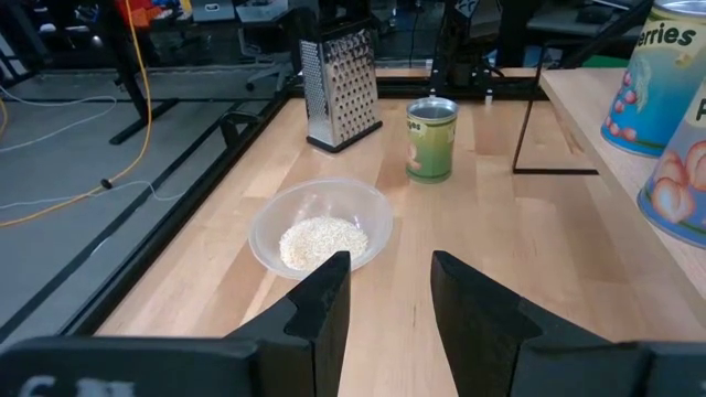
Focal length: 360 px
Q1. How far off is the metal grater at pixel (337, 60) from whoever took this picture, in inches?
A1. The metal grater at pixel (337, 60) sits about 20.7 inches away.

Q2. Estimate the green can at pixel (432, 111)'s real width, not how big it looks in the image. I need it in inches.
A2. I'd put it at 2.3 inches.

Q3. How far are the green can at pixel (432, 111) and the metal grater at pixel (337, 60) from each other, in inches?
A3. Straight line: 6.5 inches.

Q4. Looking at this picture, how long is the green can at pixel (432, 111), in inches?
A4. Somewhere around 4.6 inches.

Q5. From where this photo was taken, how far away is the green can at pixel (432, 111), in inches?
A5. Its depth is about 19.0 inches.

